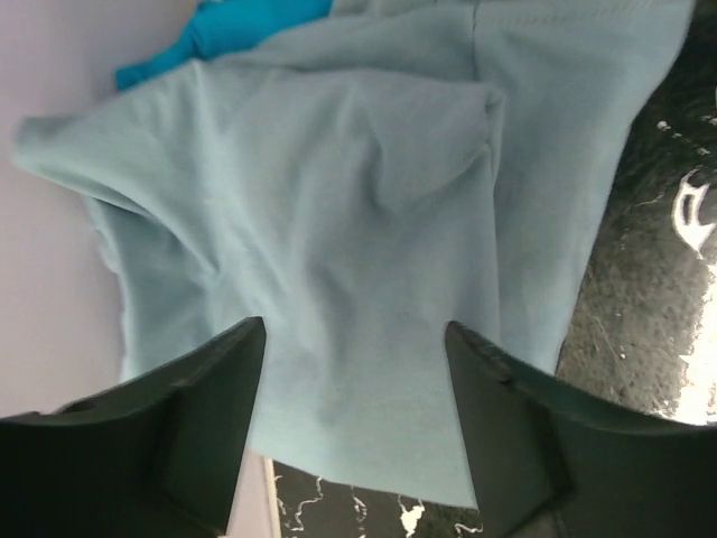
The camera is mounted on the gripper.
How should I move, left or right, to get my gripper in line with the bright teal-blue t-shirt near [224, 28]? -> left
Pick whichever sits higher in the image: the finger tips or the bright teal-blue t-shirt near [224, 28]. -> the bright teal-blue t-shirt near [224, 28]
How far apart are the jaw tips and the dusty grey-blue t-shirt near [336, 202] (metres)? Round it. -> 0.05 m
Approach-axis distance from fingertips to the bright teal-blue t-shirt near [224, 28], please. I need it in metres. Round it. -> 0.14 m
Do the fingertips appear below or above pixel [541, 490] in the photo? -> above
